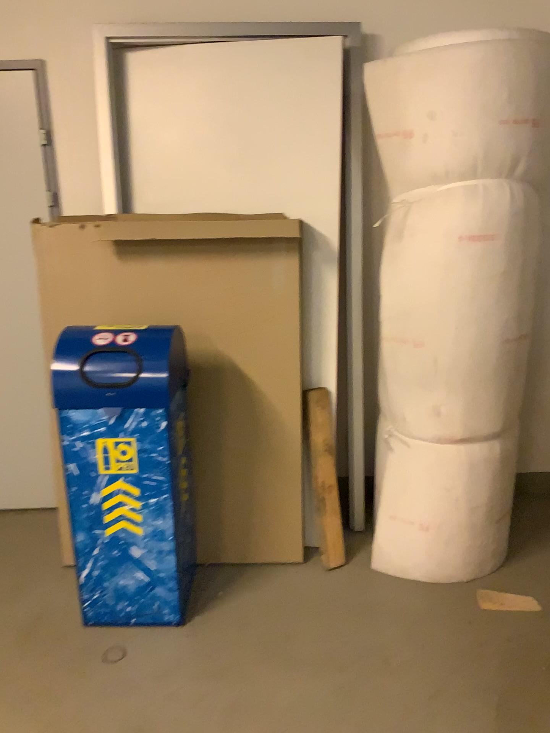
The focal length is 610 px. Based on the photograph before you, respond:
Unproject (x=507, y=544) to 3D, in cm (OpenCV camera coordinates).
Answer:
(102, 82, 269)

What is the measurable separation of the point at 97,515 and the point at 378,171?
1.81 metres

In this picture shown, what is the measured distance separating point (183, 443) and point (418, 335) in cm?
103

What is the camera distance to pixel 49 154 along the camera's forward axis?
2.57 meters

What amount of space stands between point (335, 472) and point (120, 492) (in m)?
1.20

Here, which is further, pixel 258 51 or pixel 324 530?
pixel 324 530

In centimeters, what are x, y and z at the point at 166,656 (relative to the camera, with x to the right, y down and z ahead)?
(-37, 101, 208)

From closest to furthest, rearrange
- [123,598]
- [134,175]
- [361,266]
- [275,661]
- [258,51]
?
[275,661]
[123,598]
[258,51]
[134,175]
[361,266]

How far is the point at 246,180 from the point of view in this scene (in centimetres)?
245

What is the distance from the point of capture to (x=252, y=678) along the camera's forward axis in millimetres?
1976

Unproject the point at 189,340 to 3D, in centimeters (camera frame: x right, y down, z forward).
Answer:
(-34, -7, 242)

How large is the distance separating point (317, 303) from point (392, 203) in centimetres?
51

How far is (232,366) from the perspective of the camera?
95.4 inches

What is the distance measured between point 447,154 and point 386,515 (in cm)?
139

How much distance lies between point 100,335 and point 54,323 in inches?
18.7

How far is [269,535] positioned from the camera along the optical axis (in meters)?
2.55

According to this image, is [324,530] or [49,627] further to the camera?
[324,530]

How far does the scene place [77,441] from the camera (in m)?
2.00

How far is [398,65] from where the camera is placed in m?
2.00

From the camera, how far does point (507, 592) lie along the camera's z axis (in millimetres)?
2340

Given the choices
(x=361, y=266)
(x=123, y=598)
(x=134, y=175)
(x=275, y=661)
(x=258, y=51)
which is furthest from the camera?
(x=361, y=266)

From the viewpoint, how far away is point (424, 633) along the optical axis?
216 centimetres
